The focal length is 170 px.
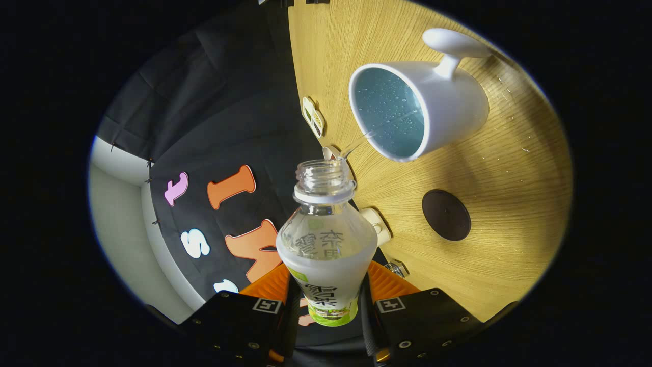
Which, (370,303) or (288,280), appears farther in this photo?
(288,280)

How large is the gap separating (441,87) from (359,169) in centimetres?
41.0

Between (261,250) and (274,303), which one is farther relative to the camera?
(261,250)

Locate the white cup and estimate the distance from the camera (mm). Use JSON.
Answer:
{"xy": [438, 109], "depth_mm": 65}

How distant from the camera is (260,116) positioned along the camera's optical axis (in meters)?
0.842

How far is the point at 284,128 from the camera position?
826 millimetres

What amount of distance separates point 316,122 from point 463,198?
53.5 centimetres

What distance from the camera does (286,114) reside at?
2.759 feet

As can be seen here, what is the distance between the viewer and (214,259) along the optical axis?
2.312ft

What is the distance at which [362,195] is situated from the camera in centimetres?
57.9

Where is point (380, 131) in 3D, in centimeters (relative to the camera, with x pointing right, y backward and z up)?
(4.4, -13.2, 5.8)

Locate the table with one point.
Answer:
(509, 204)

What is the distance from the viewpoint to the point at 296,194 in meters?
0.087

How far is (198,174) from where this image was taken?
0.798 metres

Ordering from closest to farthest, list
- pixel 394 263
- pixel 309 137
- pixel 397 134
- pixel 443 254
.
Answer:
pixel 397 134 → pixel 443 254 → pixel 394 263 → pixel 309 137

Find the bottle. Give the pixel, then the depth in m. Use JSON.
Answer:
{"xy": [326, 239], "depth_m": 0.083}

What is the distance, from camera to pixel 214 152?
0.816 m

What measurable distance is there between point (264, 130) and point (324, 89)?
590 mm

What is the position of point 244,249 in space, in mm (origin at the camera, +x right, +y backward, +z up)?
(-429, -712, -341)

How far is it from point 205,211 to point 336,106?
2.999 feet
